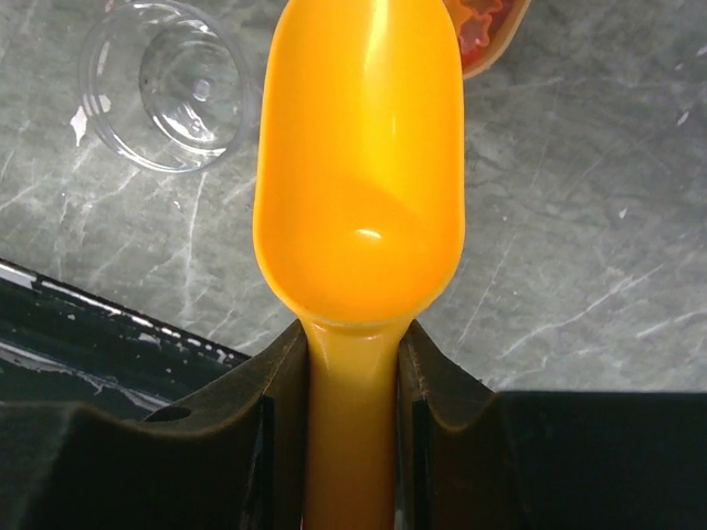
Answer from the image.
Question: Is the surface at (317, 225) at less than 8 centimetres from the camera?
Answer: No.

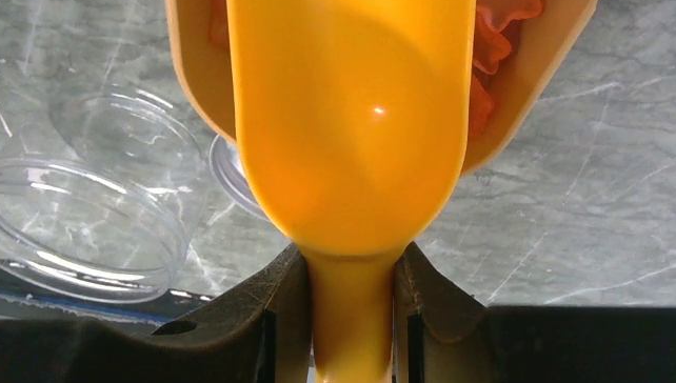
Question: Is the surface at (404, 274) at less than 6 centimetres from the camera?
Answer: No.

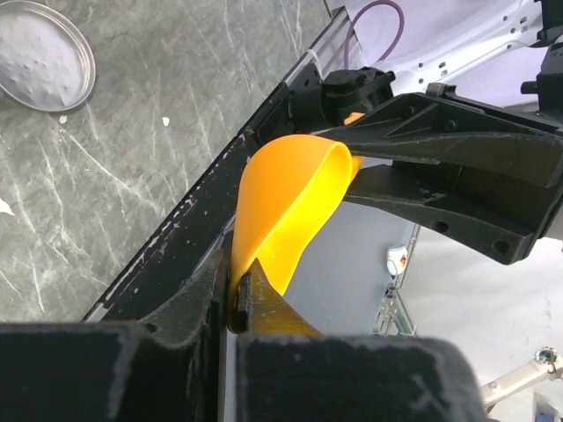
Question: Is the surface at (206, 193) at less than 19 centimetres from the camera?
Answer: No.

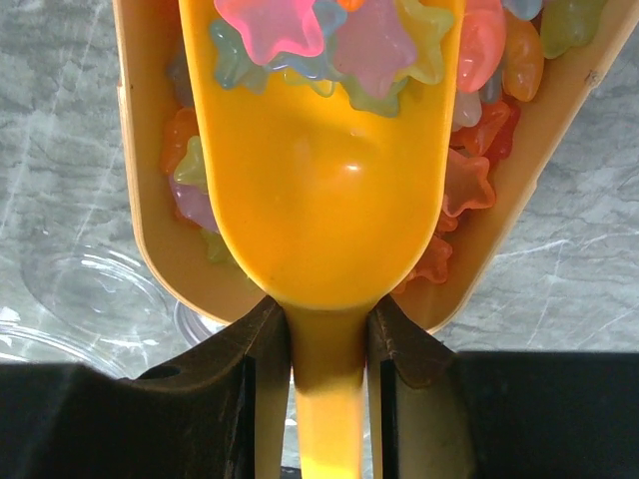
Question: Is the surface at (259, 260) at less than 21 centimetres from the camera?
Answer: Yes.

